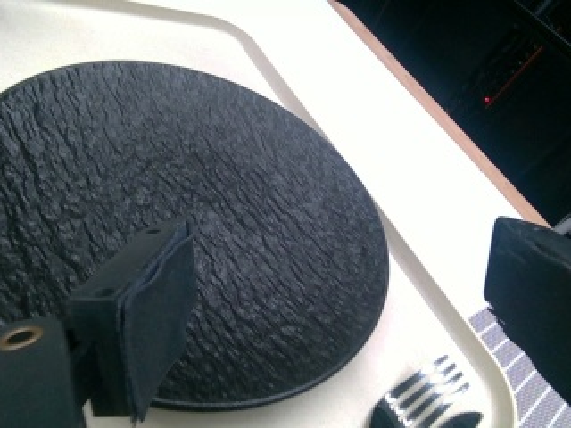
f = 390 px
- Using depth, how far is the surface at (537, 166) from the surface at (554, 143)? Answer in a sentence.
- The direct distance between the surface at (537, 166) and the surface at (554, 143) works out to 10 centimeters.
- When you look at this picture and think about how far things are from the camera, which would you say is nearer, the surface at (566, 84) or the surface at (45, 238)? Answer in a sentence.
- Between the surface at (566, 84) and the surface at (45, 238), the lens is nearest to the surface at (45, 238).
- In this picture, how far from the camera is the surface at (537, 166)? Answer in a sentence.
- From the look of it, the surface at (537, 166) is 147 centimeters from the camera.
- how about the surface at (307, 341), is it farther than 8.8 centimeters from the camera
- Yep.
